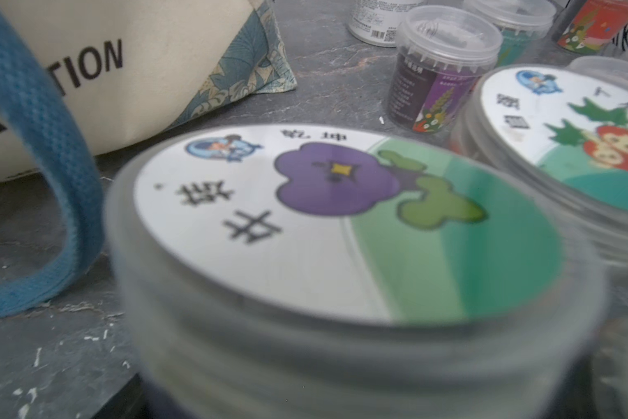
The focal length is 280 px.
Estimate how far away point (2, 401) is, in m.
0.111
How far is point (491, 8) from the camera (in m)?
0.216
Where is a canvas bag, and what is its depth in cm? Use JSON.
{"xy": [147, 30], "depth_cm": 13.6}
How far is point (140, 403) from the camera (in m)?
0.060
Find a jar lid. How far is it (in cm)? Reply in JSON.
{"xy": [440, 31], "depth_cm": 19.8}
